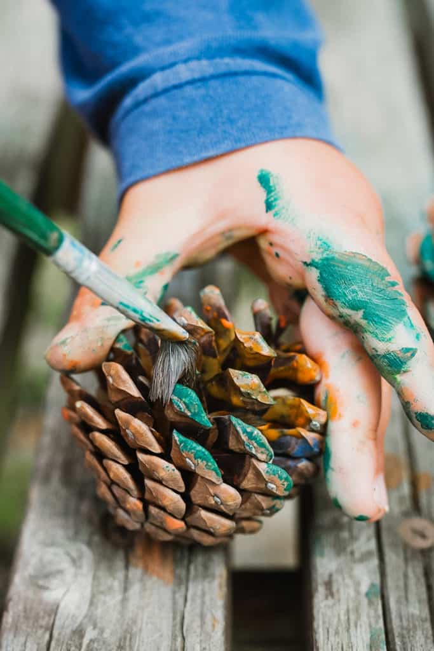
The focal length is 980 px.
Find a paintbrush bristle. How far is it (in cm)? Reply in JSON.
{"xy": [173, 368], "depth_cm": 27.9}
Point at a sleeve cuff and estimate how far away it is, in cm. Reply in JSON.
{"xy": [210, 120], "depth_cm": 32.6}
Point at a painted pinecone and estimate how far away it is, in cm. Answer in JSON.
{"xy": [201, 428], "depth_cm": 27.9}
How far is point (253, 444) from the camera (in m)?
0.275
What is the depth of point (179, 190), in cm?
32.0
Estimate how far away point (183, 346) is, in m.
0.280
